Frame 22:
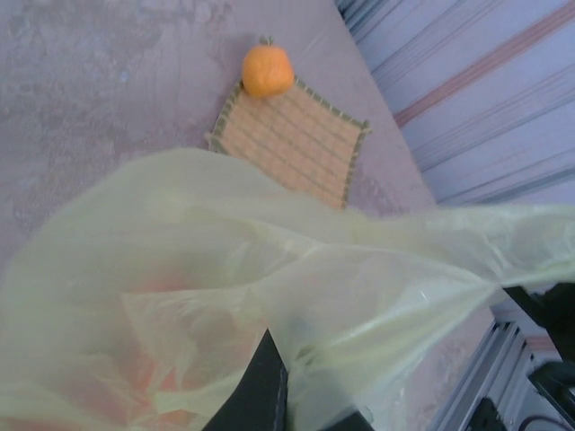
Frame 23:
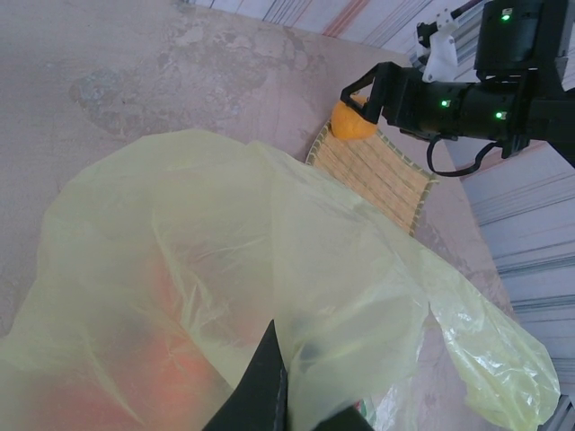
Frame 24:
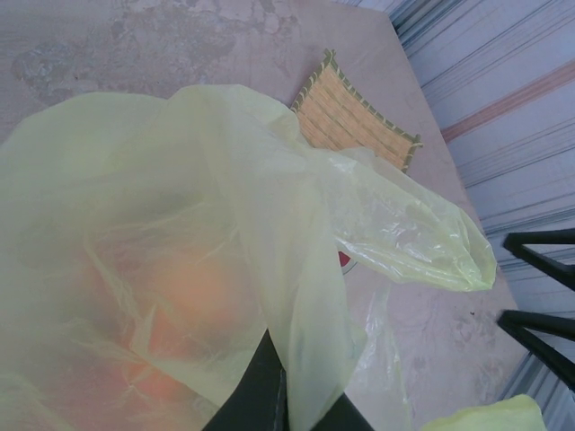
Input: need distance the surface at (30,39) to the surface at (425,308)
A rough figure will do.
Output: roughly 56 centimetres
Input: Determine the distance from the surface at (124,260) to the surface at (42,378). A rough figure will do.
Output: Best guess: 9 centimetres.
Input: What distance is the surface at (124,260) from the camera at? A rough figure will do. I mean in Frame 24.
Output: Roughly 27 centimetres from the viewpoint.
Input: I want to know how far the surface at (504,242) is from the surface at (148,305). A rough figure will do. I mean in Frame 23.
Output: It's about 71 centimetres.
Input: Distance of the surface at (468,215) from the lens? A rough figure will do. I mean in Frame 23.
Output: About 67 centimetres.
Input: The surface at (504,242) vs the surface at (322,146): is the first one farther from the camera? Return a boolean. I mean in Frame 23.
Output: True
